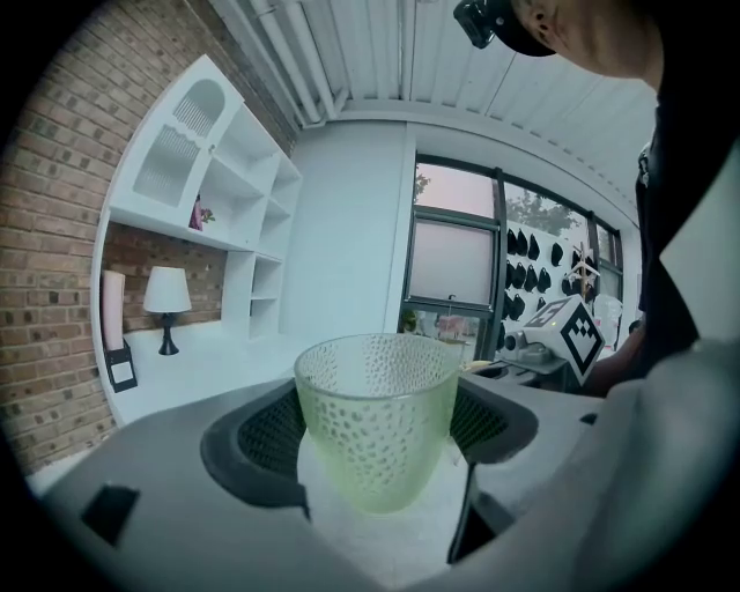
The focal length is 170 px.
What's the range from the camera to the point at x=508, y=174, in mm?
1411 mm.
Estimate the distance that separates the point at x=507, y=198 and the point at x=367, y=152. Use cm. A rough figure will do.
148 cm.
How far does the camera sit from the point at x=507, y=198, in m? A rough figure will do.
1.42 m.
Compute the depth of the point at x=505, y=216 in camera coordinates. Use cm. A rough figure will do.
137 cm.
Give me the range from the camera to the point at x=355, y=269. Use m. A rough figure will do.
1.23 m.
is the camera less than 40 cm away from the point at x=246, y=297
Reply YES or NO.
NO.
